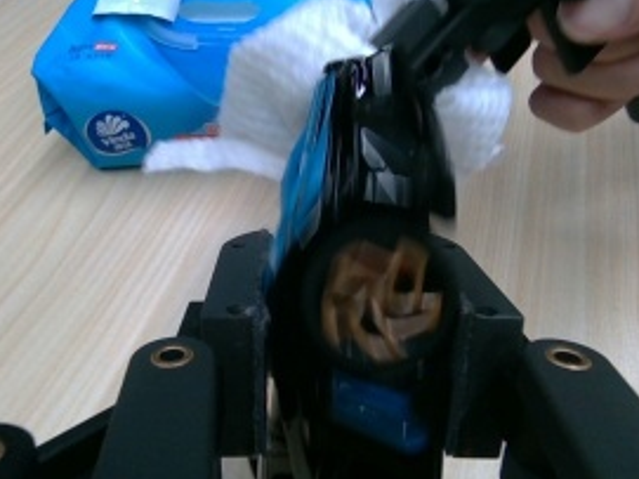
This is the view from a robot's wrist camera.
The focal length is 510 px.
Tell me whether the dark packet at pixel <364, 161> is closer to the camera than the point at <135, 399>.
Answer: No
